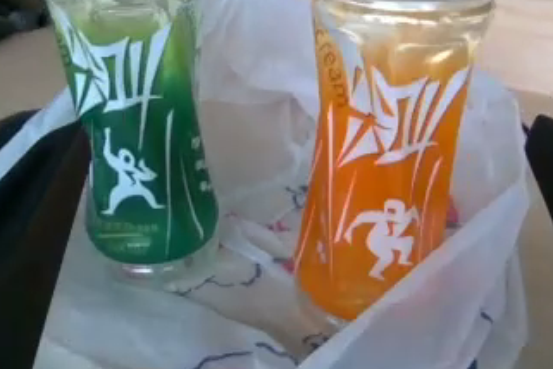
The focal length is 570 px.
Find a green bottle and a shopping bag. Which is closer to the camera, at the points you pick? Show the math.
Green bottle: pixel (128, 125), depth ≈ 25.5 cm
Shopping bag: pixel (429, 366), depth ≈ 22.2 cm
Comparison: 22.2 < 25.5
Answer: shopping bag
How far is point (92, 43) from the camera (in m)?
0.231
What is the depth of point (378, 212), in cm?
21.9
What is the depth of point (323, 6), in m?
0.200
